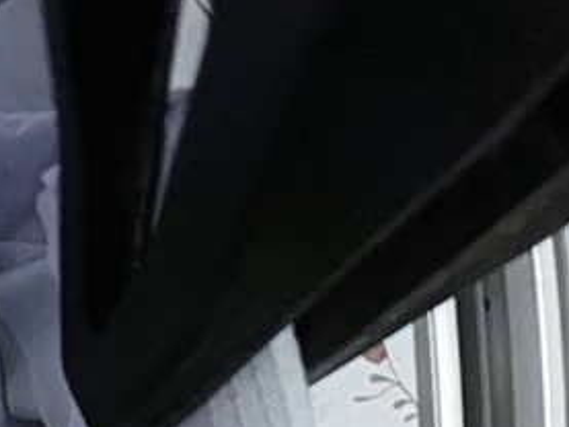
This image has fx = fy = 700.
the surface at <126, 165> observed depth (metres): 0.070
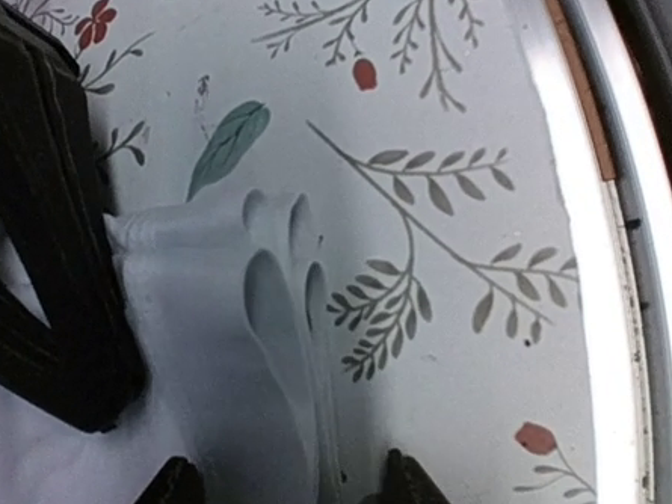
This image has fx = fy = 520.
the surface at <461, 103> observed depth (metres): 0.107
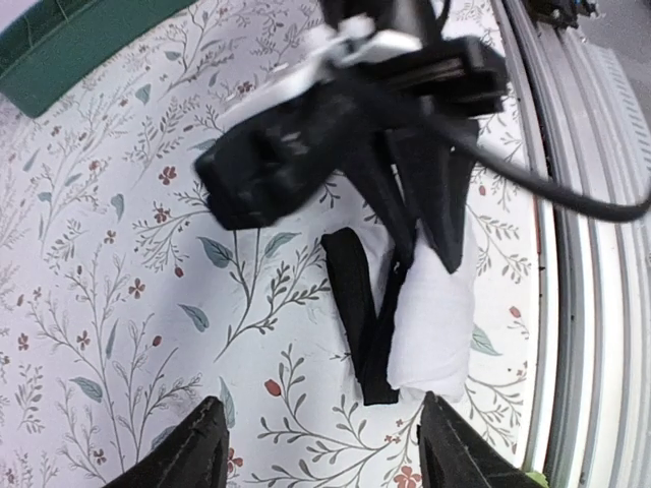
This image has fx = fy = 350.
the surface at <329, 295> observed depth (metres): 0.209
